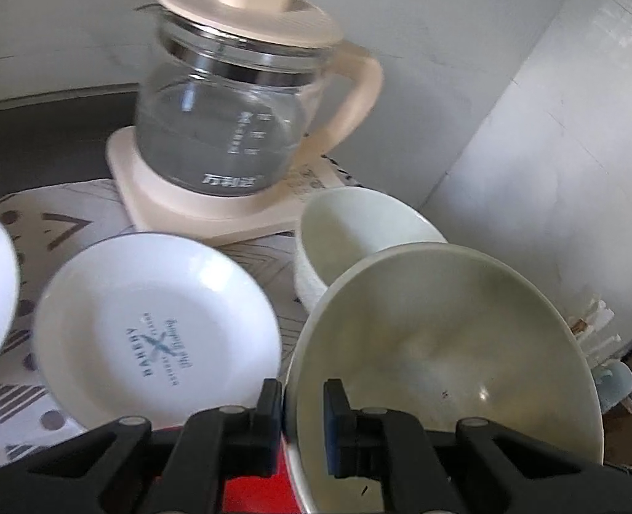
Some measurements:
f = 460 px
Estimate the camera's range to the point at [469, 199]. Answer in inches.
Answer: 42.1 inches
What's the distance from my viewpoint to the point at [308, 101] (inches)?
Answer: 14.0 inches
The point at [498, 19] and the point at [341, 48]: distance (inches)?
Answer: 20.7 inches
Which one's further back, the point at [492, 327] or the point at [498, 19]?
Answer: The point at [498, 19]
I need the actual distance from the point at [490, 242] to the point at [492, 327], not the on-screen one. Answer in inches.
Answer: 35.7 inches
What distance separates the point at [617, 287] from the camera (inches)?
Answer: 31.9 inches
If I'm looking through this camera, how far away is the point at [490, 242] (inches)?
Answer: 41.3 inches
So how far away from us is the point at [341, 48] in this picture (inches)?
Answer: 14.4 inches
